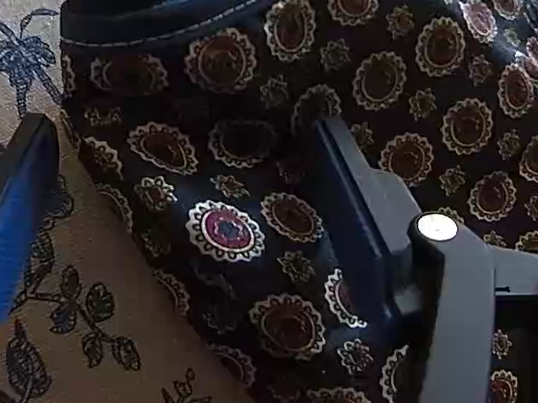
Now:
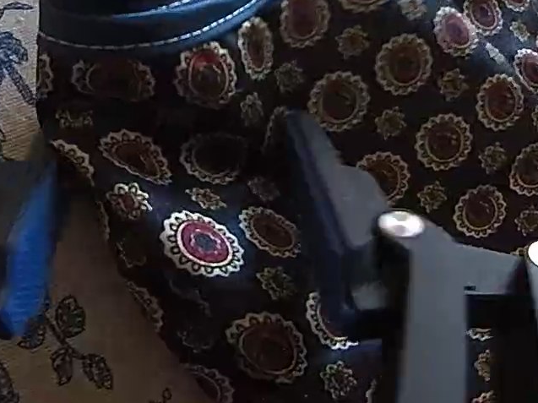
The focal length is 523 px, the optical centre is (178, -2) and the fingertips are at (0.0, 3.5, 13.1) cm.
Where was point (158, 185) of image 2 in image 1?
[183, 175]
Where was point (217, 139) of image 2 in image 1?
[237, 126]
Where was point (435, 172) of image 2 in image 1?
[457, 156]
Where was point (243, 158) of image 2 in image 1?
[272, 140]
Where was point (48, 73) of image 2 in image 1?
[70, 73]
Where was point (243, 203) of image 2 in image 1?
[266, 189]
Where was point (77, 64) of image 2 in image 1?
[94, 62]
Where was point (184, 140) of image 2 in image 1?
[210, 127]
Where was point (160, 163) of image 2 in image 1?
[187, 152]
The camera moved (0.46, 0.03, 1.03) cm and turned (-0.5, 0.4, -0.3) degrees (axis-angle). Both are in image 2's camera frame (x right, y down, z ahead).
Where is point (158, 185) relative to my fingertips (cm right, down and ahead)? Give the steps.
Same point in image 1: (183, 175)
Lens distortion: too large to triangulate
Depth ≈ 11.1 cm
Right of the camera ≈ -0.4 cm
Down from the camera ≈ 4.2 cm
From the fingertips = (right, down, depth) - fingertips = (-0.4, 4.2, 11.1) - (0.0, 3.5, 13.1) = (-0.4, 0.7, -2.0) cm
Is that point where the fingertips would close? yes
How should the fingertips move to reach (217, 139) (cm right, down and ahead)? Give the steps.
Same point in image 1: (237, 126)
Lens distortion: too large to triangulate
Depth ≈ 12.3 cm
Right of the camera = (x - centre x) × depth / focal length = (217 - 178) × 12.3 / 523 = 0.9 cm
Down from the camera = (y - centre y) × depth / focal length = (139 - (-2)) × 12.3 / 523 = 3.3 cm
From the fingertips = (right, down, depth) - fingertips = (0.9, 3.3, 12.3) - (0.0, 3.5, 13.1) = (0.9, -0.2, -0.8) cm
Is that point where the fingertips would close? yes
